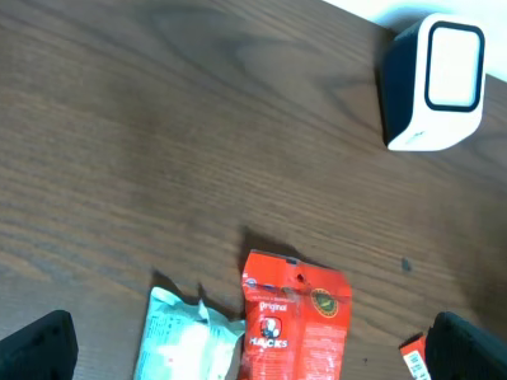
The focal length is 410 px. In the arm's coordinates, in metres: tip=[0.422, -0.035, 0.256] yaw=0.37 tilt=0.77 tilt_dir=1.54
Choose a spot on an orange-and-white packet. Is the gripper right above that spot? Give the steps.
Orange-and-white packet: pixel (413, 351)
Going straight down, the gripper lands at: (132, 302)
Gap right in the picture: about 0.275 m
Gap up in the picture: about -0.048 m
Picture right, in the arm's axes = (cos(yaw), sin(yaw)) = (cos(0.37), sin(0.37)) = (0.932, 0.362)
Picture up, in the arm's axes = (-sin(yaw), cos(yaw)) = (-0.362, 0.932)
Move = gap right * picture right + gap up * picture up = 0.275 * (0.932, 0.362) + (-0.048) * (-0.362, 0.932) = (0.274, 0.055) m
Target = tip + move = (0.422, -0.035) + (0.274, 0.055) = (0.696, 0.020) m
Distance to move = sqrt(0.274^2 + 0.055^2) = 0.279 m
Lined up (within 0.02 m)? 0.279 >= 0.02, so no
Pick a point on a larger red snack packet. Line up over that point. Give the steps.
Larger red snack packet: pixel (297, 291)
Going straight down, the gripper lands at: (132, 302)
Gap right in the picture: about 0.135 m
Gap up in the picture: about 0.010 m
Picture right, in the arm's axes = (cos(yaw), sin(yaw)) = (cos(0.37), sin(0.37)) = (0.932, 0.362)
Picture up, in the arm's axes = (-sin(yaw), cos(yaw)) = (-0.362, 0.932)
Move = gap right * picture right + gap up * picture up = 0.135 * (0.932, 0.362) + 0.010 * (-0.362, 0.932) = (0.122, 0.058) m
Target = tip + move = (0.422, -0.035) + (0.122, 0.058) = (0.544, 0.023) m
Distance to move = sqrt(0.122^2 + 0.058^2) = 0.135 m
Lined up to begin with (within 0.02 m)? 0.135 >= 0.02, so no
